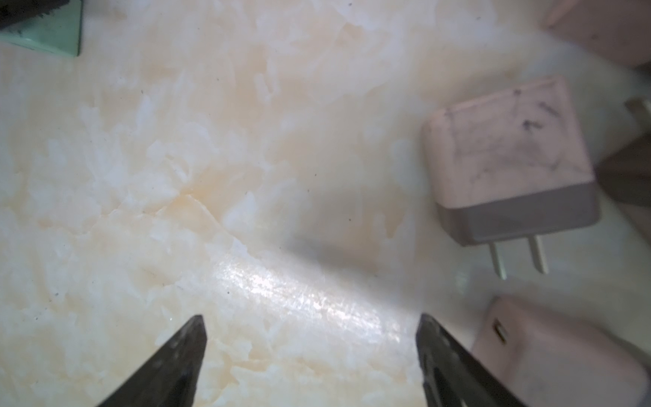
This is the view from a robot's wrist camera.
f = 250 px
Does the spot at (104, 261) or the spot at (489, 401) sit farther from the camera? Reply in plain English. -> It would be the spot at (104, 261).
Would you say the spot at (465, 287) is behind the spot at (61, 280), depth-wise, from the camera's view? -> Nope.
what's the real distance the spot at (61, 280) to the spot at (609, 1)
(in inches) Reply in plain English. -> Approximately 12.4 inches.
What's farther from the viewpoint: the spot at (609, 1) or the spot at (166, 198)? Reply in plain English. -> Farther: the spot at (166, 198)
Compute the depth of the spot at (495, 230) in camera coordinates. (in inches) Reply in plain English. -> Close to 3.4 inches.
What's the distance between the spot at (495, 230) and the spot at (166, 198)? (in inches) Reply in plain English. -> Best guess: 6.4 inches.
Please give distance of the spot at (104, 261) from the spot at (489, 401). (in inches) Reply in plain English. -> 8.4 inches or so.
